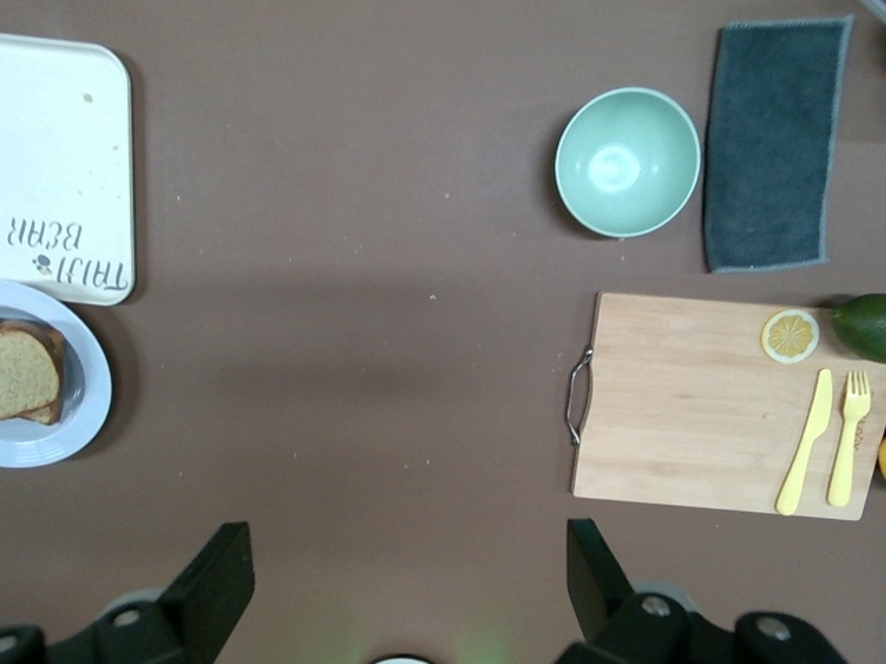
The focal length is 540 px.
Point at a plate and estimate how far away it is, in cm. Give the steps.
Pixel: (65, 90)
Opposite edges: (67, 42), (67, 300)
Apparent size = 300 − 42 = 258 px
Actual size ≈ 26.8 cm
Depth = focal length × actual size ÷ apparent size = 540 × 26.8 ÷ 258 = 56.1 cm
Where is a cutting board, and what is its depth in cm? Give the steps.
Pixel: (694, 422)
Opposite edges: (724, 508), (742, 302)
Apparent size = √((742 − 724)² + (508 − 302)²) = 207 px
Actual size ≈ 23.6 cm
Depth = focal length × actual size ÷ apparent size = 540 × 23.6 ÷ 207 = 61.6 cm
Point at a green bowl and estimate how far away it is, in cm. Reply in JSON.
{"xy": [629, 151], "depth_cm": 52.8}
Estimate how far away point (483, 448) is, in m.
0.614
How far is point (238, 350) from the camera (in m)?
0.602
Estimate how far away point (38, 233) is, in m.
0.583
